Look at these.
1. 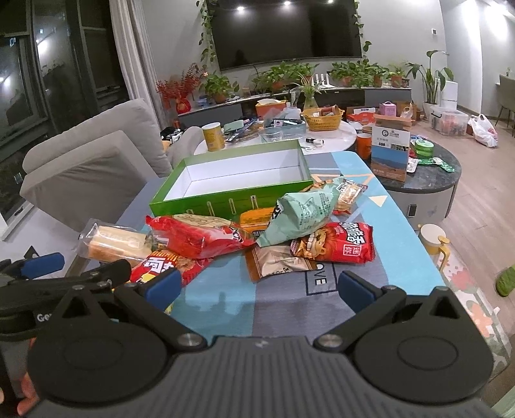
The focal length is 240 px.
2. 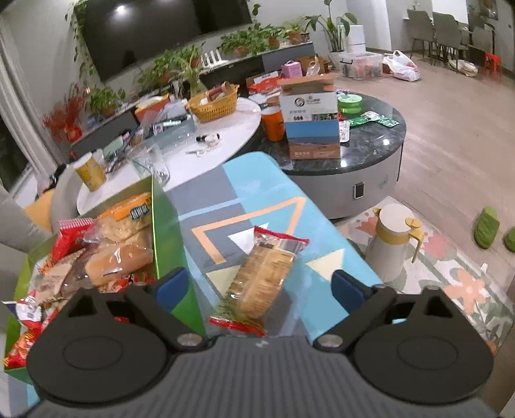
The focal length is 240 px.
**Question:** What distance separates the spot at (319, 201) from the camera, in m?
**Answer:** roughly 0.68m

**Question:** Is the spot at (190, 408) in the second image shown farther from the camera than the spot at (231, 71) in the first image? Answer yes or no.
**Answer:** no

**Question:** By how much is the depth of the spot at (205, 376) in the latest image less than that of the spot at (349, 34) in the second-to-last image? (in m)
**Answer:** 1.92m

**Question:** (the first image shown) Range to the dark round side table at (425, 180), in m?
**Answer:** roughly 0.74m

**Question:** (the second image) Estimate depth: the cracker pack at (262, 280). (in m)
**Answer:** roughly 0.19m

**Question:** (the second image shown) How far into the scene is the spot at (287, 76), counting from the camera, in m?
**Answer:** roughly 2.06m

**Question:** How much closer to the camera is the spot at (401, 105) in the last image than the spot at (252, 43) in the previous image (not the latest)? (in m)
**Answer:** 0.53m

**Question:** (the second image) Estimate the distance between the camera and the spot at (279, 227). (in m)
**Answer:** roughly 0.25m

